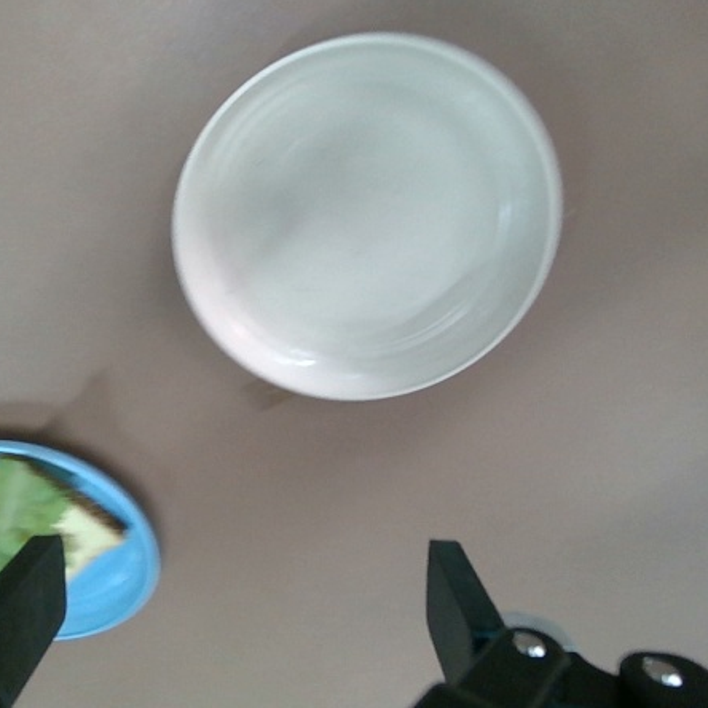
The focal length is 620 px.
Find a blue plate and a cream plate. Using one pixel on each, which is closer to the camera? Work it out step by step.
Blue plate: at (109, 592), depth ≈ 47.8 cm
Cream plate: at (369, 217), depth ≈ 33.8 cm
Compare the depths: 33.8 < 47.8
Answer: cream plate
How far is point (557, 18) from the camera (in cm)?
29.4
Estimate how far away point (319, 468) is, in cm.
43.3
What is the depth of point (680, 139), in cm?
32.2
